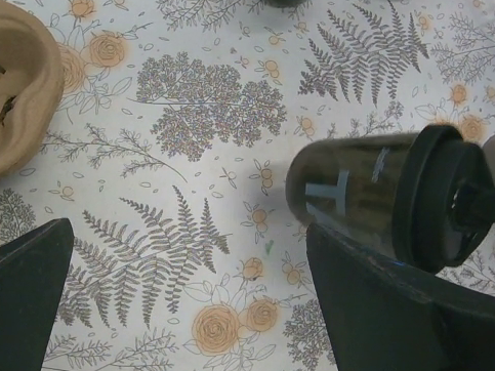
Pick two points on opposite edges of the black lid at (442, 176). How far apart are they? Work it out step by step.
Real size ≈ 7.7 cm
Opposite edges: (442, 125), (442, 268)
Apparent size = 268 − 125 = 143 px
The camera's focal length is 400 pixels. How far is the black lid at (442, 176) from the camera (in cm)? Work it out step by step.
Depth = focal length × real size / apparent size = 400 × 7.7 / 143 = 21.5 cm
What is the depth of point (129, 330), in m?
0.306
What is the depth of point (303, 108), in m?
0.361
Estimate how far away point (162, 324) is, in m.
0.313
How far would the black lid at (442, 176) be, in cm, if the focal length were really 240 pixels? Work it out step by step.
Depth = focal length × real size / apparent size = 240 × 7.7 / 143 = 12.9 cm
